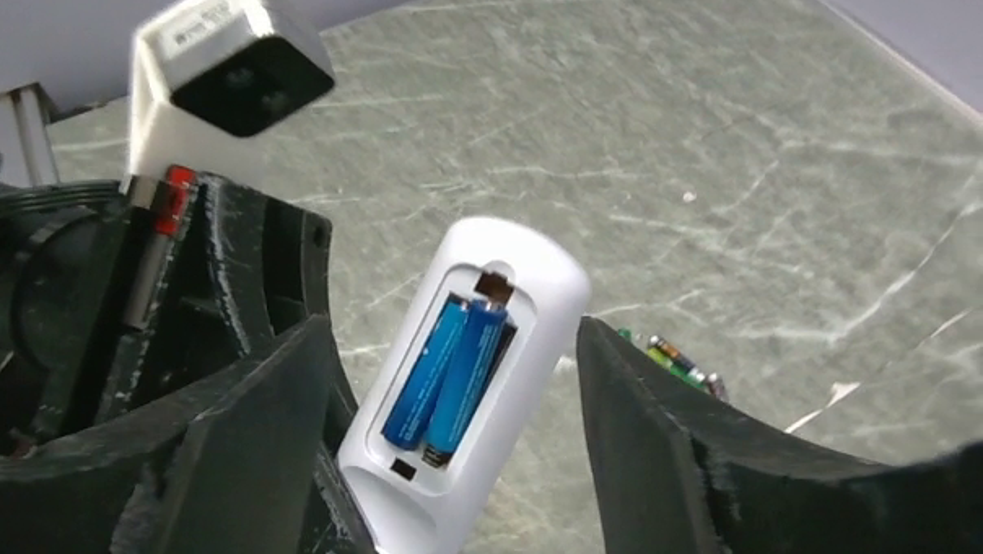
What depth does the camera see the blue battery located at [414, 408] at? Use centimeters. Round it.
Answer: 18 centimetres
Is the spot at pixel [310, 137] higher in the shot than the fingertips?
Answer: yes
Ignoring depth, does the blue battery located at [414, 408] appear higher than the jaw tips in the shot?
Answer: no
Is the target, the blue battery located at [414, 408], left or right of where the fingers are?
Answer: left
